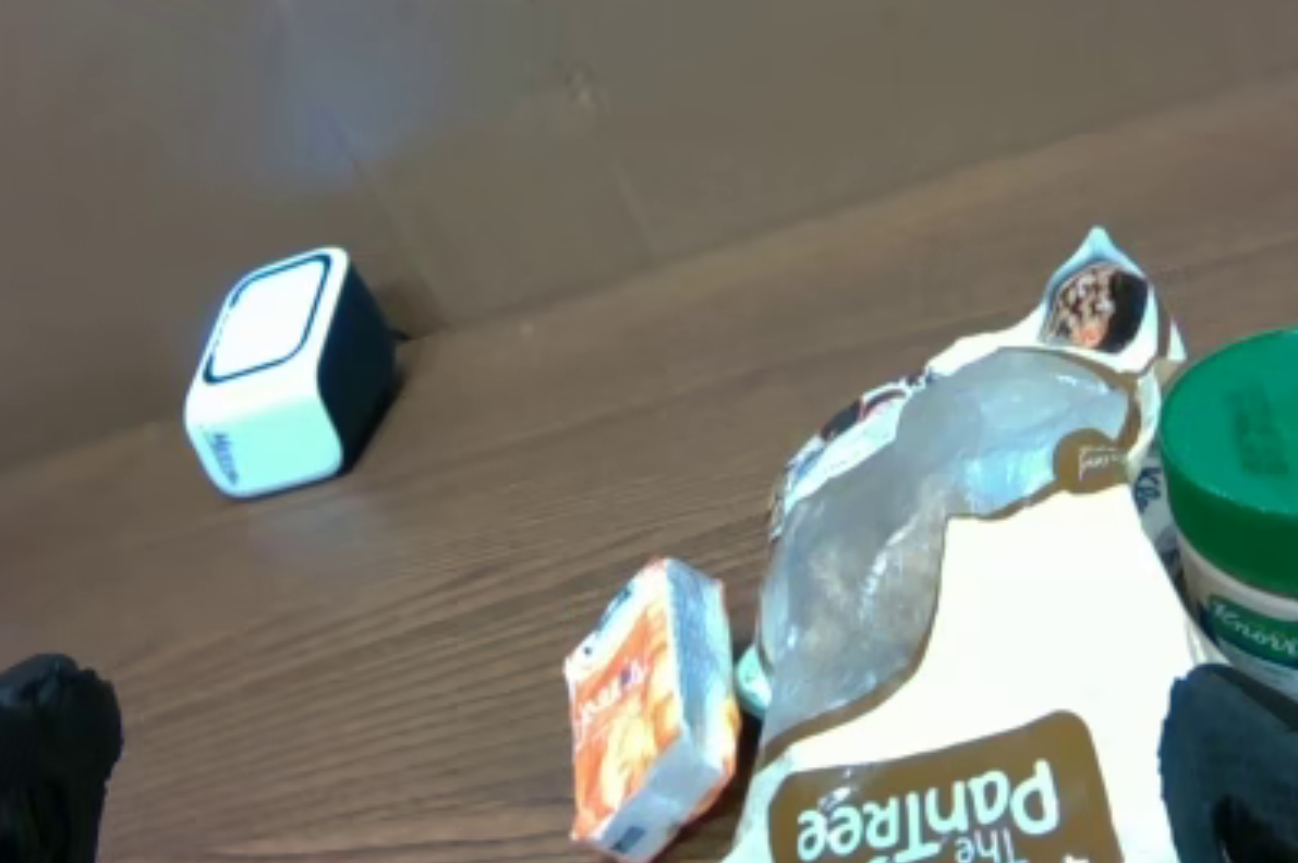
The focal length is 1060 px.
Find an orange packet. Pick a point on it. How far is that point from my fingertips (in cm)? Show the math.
Where the fingertips would meet: pixel (655, 715), depth ≈ 9.5 cm
Orange packet: pixel (649, 668), depth ≈ 30.1 cm
Forward = object depth − fingertip depth = 30.1 − 9.5 = 20.6 cm
Right of the fingertips ≈ -0.2 cm
Down from the fingertips ≈ 6.3 cm
Distance = √(forward² + right² + down²) = √(20.6² + (-0.2)² + 6.3²) = 21.5 cm
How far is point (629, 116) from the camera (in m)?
0.61
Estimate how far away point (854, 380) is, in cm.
46.3
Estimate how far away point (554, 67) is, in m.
0.60
